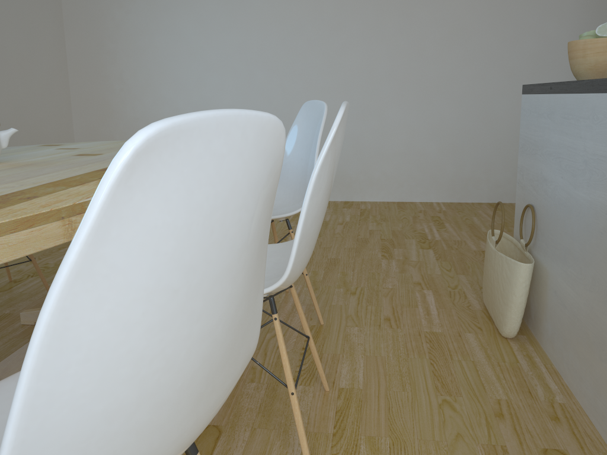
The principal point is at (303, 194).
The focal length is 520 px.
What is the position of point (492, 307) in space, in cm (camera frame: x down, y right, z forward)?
(45, 75, 208)

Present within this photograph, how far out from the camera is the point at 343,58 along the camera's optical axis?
4444mm

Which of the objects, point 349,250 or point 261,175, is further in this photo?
point 349,250

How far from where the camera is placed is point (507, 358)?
6.05ft

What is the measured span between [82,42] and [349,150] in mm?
2584

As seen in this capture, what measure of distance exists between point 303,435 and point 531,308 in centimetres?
120

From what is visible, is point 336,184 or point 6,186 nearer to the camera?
point 6,186

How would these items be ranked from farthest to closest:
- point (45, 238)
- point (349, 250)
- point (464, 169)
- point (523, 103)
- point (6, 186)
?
1. point (464, 169)
2. point (349, 250)
3. point (523, 103)
4. point (6, 186)
5. point (45, 238)

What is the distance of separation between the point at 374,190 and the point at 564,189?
9.54 ft

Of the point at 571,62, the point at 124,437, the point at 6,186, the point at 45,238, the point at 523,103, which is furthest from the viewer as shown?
the point at 523,103

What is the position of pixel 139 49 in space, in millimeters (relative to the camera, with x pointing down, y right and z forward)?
(-1289, -1456, 4662)

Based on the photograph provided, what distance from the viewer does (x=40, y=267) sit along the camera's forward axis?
2.93 meters

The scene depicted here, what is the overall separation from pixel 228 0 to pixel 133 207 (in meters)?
4.41

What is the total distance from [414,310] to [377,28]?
2.82 metres

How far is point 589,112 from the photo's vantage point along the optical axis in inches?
59.5

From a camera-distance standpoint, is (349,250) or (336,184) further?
(336,184)

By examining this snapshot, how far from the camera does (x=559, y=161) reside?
5.74ft

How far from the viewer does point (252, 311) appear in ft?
2.36

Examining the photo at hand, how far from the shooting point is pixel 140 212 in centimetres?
44

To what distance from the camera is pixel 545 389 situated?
1643 mm

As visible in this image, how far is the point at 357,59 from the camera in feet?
14.5

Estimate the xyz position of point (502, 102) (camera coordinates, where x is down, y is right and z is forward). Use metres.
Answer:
(-0.76, 1.64, 4.34)

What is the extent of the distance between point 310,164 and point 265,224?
1.47 meters
